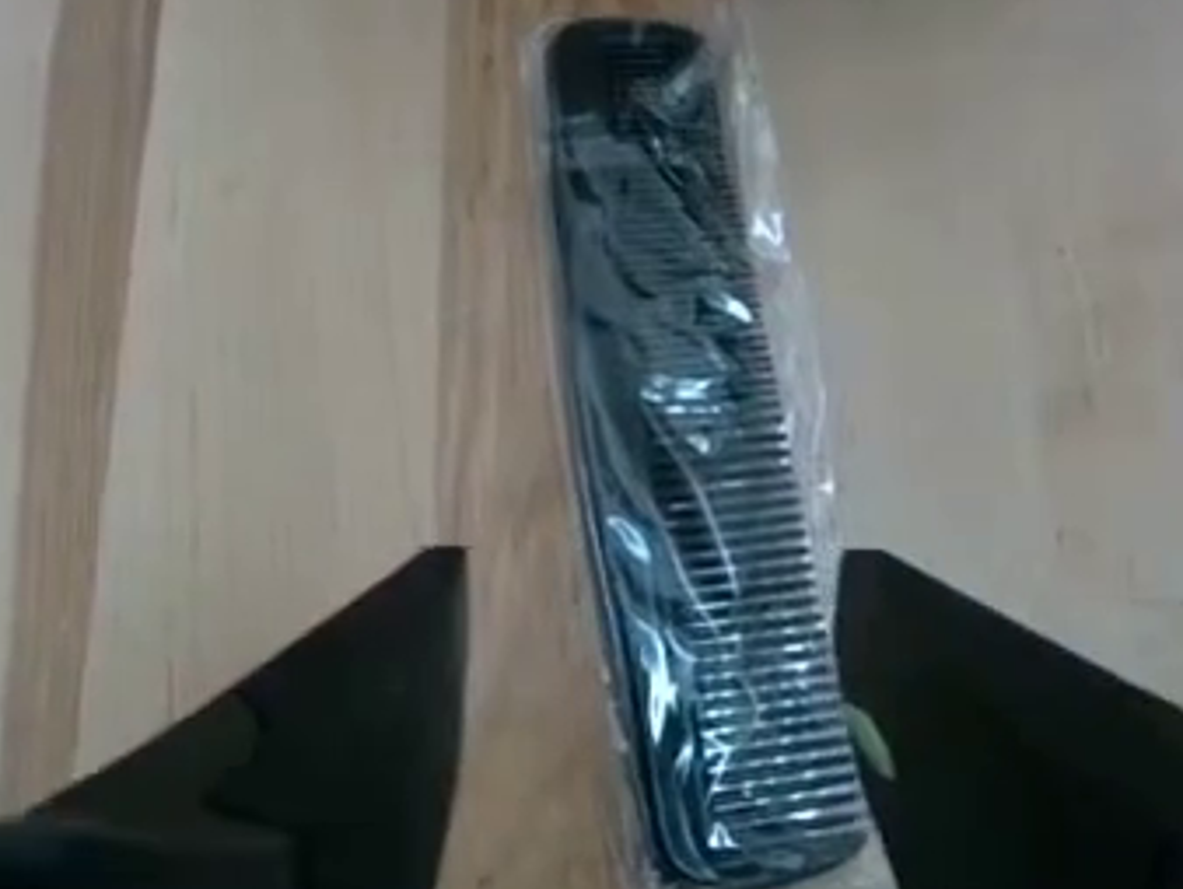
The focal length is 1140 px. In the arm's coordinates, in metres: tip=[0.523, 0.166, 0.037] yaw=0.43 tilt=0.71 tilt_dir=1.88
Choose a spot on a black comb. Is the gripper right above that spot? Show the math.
Black comb: at (691, 484)
Where the gripper would land: (593, 652)
Gap right in the image ≈ 0.014 m
Gap up in the image ≈ 0.023 m
Image right, in the arm's axes = (cos(yaw), sin(yaw)) = (cos(0.43), sin(0.43)) = (0.909, 0.417)
Image up, in the arm's axes = (-sin(yaw), cos(yaw)) = (-0.417, 0.909)
Move = gap right × image right + gap up × image up = 0.014 × (0.909, 0.417) + 0.023 × (-0.417, 0.909) = (0.003, 0.027) m
Target = tip + move = (0.523, 0.166) + (0.003, 0.027) = (0.526, 0.193) m
Length of the move = √(0.003² + 0.027²) = 0.027 m
Lined up (within 0.02 m)? 0.027 ≥ 0.02, so no
